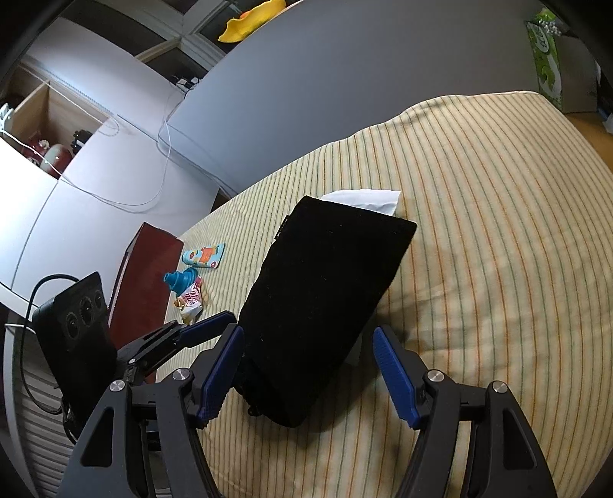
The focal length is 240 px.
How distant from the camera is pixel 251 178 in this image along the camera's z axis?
2.504 ft

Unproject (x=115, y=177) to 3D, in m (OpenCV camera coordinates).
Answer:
(-0.544, -0.253, 0.468)

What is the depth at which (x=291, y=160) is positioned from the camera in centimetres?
68.8

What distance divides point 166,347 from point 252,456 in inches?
4.74

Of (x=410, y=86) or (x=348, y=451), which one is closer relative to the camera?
(x=348, y=451)

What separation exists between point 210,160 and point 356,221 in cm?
74.0

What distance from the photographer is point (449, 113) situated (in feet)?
0.548

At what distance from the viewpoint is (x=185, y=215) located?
26.23 inches

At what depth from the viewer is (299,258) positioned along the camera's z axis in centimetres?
15.0

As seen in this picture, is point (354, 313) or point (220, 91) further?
point (220, 91)

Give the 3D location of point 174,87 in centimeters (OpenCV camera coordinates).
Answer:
(-53.5, -71.8, 62.9)

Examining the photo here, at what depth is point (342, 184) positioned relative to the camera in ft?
0.707

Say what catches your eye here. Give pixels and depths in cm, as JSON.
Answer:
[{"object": "white sheet", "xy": [364, 199], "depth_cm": 17.5}]

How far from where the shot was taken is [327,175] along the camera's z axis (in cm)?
23.4

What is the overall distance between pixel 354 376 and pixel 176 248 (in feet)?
1.396

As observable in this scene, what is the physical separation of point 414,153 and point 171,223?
67.1 cm

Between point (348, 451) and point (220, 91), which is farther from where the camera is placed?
point (220, 91)

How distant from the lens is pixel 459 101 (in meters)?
0.163
